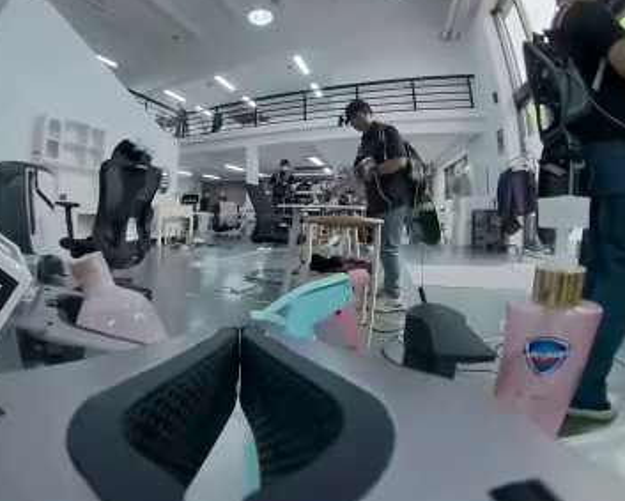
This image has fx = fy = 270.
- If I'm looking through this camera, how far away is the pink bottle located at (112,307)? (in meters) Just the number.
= 0.194
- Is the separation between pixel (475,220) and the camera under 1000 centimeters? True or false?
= true
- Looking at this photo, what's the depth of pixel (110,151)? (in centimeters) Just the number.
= 301.4
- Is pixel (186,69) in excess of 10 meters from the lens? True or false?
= false
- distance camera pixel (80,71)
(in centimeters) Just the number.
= 215.4
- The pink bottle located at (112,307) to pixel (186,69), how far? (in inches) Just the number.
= 322.8
